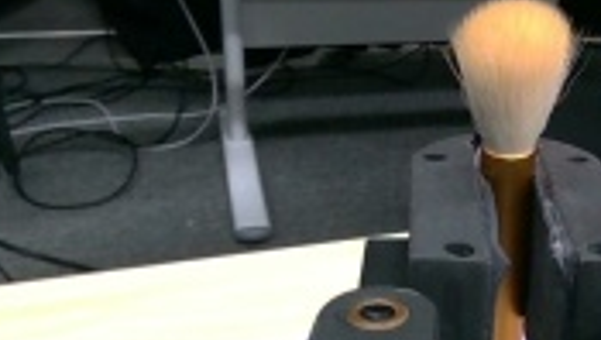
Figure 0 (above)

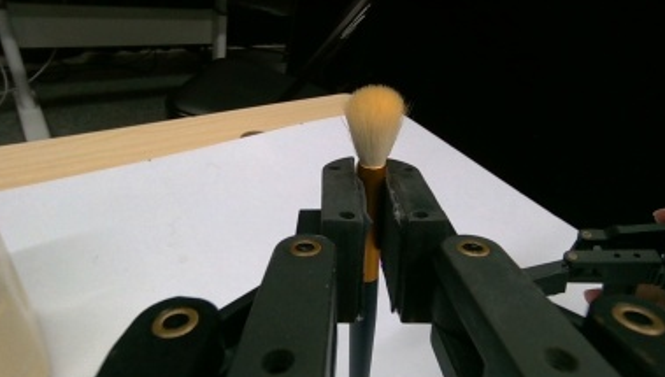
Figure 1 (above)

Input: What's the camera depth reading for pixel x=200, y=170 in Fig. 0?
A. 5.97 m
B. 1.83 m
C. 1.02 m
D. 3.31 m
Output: B
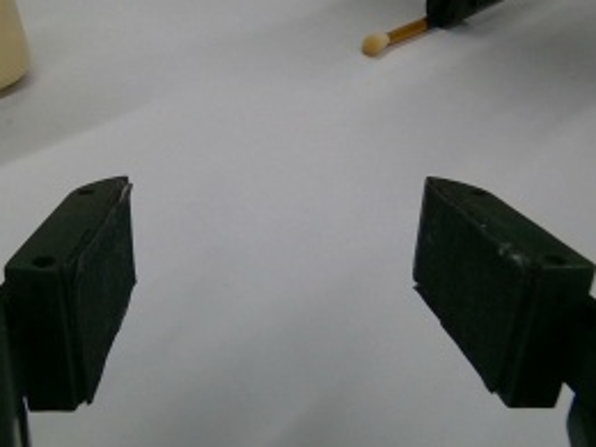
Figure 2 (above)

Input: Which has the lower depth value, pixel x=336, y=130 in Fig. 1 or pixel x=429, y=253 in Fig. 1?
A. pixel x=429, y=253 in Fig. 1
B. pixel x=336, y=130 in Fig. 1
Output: A
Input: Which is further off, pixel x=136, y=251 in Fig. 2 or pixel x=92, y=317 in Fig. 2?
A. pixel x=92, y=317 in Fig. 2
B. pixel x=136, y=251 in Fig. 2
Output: B
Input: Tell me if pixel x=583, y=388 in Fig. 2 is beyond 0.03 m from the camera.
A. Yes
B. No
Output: A
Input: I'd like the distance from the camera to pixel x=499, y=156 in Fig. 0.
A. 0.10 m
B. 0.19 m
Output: A
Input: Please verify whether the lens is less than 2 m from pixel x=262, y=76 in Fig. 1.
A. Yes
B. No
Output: A
